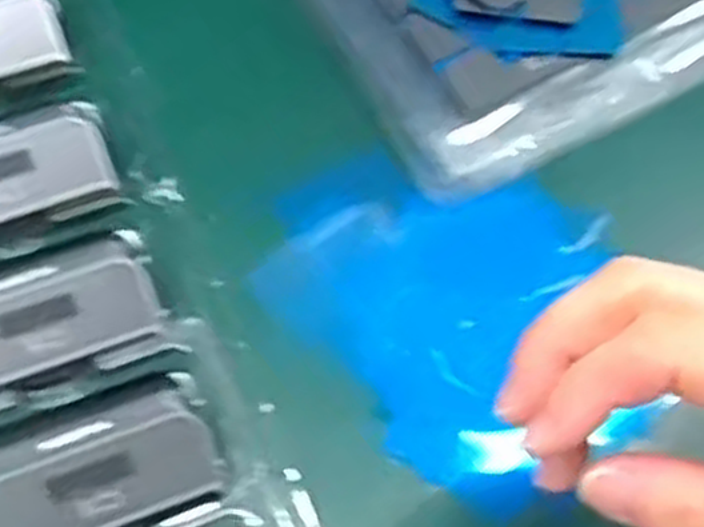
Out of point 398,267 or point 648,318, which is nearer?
point 648,318

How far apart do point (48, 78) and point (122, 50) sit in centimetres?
3.6

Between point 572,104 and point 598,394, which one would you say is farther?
point 572,104

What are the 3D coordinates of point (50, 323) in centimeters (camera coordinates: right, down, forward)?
(-9.9, 1.9, 33.9)

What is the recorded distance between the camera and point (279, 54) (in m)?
0.41

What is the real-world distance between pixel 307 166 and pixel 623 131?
4.83 inches

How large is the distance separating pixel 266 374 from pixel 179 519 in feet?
0.21

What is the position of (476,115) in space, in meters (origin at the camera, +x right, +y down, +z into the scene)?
(0.048, -0.057, 0.393)

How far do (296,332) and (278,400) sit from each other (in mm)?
26

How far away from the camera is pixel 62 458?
318 millimetres

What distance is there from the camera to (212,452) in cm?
32.3

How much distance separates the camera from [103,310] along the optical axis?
1.122 feet

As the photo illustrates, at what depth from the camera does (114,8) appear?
42.5cm

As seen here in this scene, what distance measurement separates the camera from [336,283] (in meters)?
0.38

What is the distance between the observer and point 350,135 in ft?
1.30

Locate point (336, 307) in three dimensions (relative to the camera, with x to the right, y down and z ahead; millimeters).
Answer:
(-5, 16, 376)

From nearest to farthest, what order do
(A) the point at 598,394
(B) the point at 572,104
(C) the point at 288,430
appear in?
(A) the point at 598,394 < (C) the point at 288,430 < (B) the point at 572,104

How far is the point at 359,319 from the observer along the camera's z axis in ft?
1.23

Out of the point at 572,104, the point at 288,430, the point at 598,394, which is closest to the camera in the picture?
the point at 598,394

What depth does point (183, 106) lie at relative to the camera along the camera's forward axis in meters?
0.41

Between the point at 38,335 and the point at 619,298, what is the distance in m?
0.19

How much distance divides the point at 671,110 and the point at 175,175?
195 millimetres

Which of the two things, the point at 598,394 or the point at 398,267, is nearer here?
the point at 598,394
